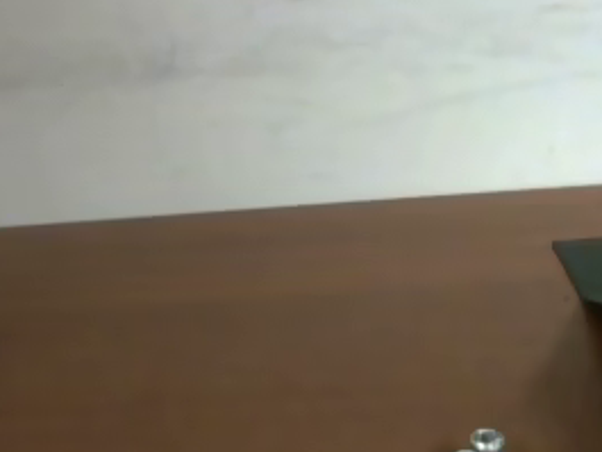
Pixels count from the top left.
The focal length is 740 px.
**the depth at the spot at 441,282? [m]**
about 0.496 m

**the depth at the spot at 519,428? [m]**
about 0.356 m

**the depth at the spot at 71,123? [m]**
about 0.627 m

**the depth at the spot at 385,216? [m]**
about 0.602 m

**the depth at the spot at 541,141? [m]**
about 0.600 m

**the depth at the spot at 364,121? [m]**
about 0.605 m

